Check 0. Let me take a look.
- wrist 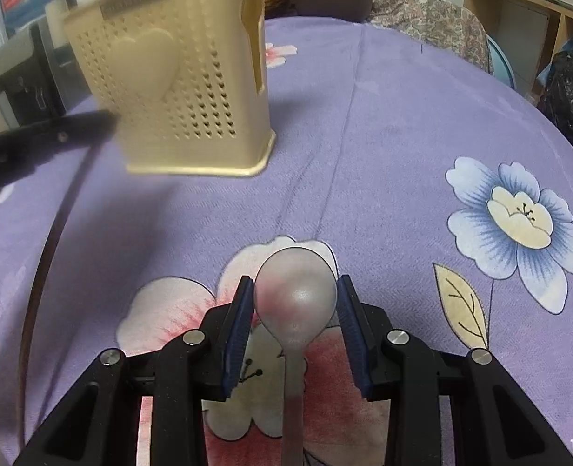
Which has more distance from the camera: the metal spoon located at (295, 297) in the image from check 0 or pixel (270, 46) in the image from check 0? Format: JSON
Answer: {"estimate": "pixel (270, 46) in the image from check 0"}
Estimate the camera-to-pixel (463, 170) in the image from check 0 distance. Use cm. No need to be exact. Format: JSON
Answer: {"estimate_cm": 20}
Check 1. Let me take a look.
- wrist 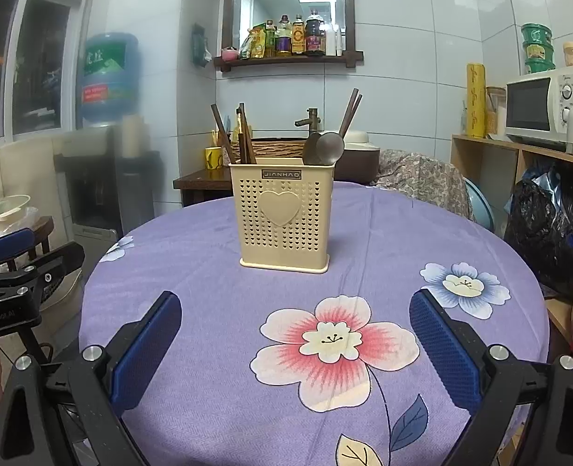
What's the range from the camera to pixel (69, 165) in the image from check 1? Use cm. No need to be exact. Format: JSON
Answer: {"estimate_cm": 94}
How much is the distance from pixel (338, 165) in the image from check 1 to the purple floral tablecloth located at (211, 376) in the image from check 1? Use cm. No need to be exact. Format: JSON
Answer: {"estimate_cm": 85}
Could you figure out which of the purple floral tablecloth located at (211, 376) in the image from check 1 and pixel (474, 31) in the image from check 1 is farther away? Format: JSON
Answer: {"estimate": "pixel (474, 31) in the image from check 1"}
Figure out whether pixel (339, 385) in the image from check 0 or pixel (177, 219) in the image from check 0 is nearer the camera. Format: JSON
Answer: {"estimate": "pixel (339, 385) in the image from check 0"}
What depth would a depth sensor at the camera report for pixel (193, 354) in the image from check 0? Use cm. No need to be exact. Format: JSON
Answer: {"estimate_cm": 7}
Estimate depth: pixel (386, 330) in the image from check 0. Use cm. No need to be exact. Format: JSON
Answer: {"estimate_cm": 9}
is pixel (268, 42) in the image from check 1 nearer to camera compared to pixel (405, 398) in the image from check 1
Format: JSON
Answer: {"estimate": false}
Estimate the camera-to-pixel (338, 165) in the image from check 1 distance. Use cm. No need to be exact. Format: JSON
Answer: {"estimate_cm": 96}
